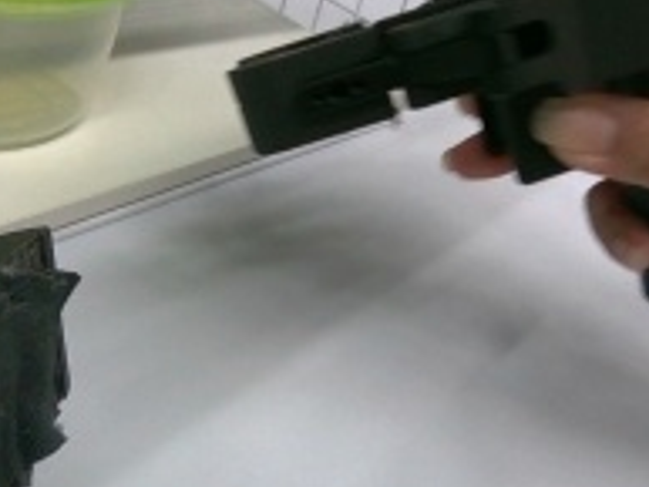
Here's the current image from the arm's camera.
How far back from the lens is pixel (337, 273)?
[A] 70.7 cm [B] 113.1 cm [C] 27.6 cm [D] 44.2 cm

[C]

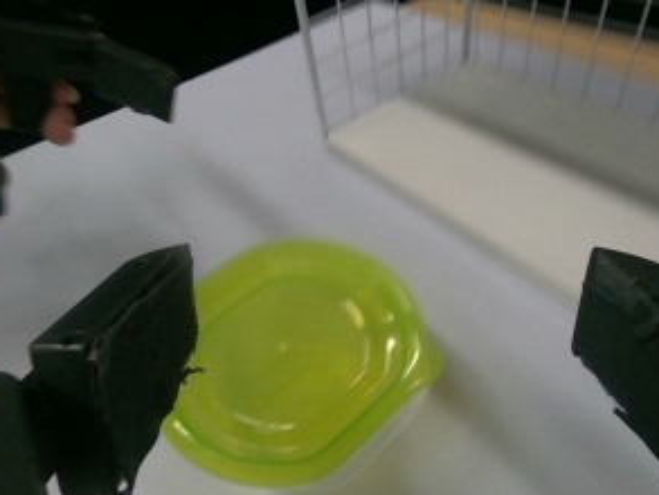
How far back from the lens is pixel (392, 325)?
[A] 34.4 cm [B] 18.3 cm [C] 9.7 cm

[B]

